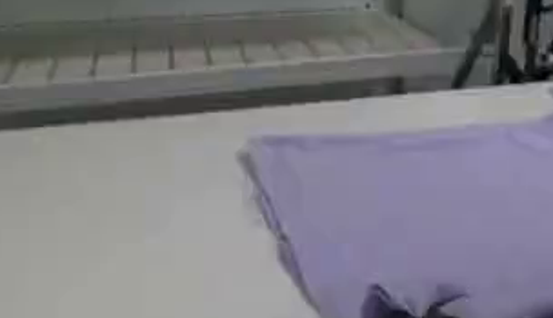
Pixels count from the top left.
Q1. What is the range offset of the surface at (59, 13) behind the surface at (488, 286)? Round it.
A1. Looks like 0.92 m.

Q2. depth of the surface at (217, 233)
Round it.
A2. Close to 0.39 m.

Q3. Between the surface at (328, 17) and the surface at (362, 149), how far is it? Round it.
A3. Somewhere around 0.84 m.

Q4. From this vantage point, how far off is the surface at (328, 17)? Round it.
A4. The depth is 1.27 m.

